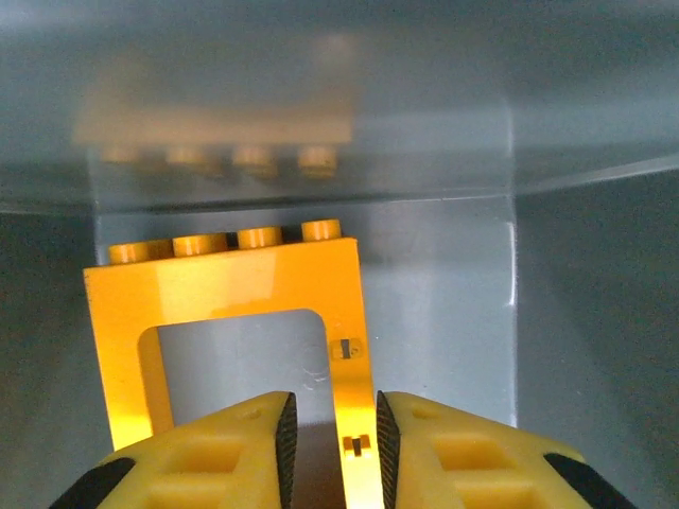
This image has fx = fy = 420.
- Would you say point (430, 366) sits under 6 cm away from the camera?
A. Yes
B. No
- B
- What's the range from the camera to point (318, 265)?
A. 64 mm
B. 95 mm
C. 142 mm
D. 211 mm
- B
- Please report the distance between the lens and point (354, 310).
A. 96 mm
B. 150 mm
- A
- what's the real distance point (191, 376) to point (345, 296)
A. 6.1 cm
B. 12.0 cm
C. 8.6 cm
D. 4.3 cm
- A
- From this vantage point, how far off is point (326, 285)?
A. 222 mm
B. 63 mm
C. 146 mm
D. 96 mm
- D
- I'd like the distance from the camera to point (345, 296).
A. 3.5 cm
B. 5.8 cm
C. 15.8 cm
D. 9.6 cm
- D
